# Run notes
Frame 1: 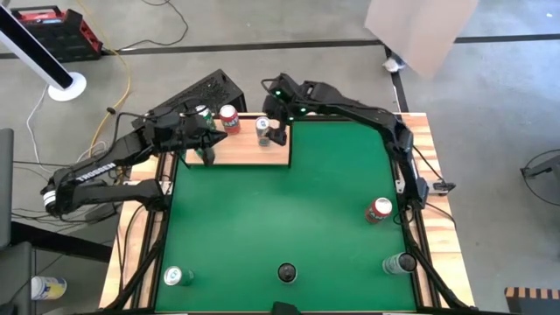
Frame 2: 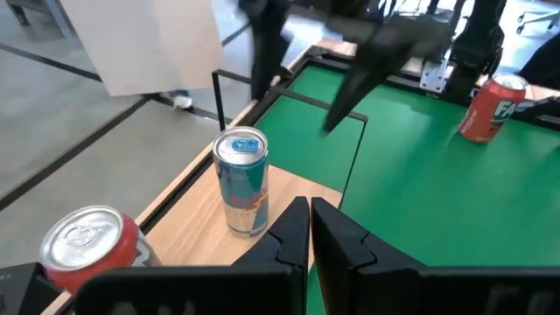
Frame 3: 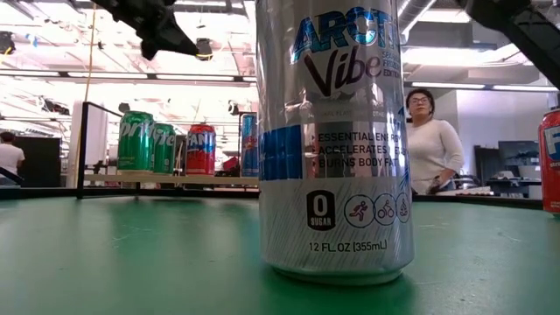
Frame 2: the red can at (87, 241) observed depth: 212 mm
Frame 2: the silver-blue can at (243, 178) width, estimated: 47 mm
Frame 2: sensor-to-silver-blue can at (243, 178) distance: 267 mm
